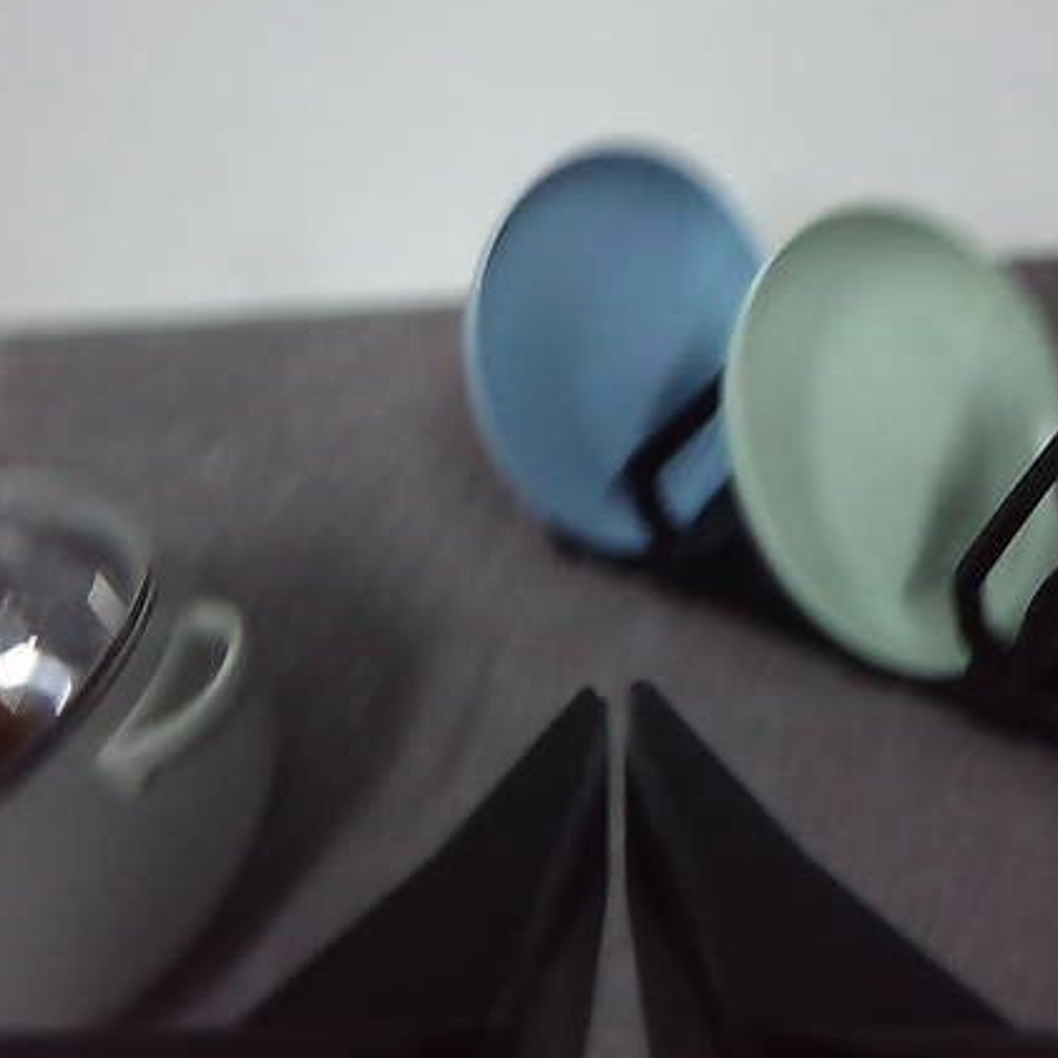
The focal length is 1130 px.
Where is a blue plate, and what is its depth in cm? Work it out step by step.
Pixel: (616, 272)
Edges: (523, 498), (666, 158)
Span in the image = √((666 - 523)² + (498 - 158)²) = 369 px
True span ≈ 18.0 cm
Distance from the camera = focal length × true span / span in the image = 1130 × 18.0 / 369 = 55.1 cm
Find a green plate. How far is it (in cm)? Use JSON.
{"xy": [895, 368], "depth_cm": 50.0}
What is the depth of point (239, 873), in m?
0.489
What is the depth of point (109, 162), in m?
0.895
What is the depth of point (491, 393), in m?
0.508
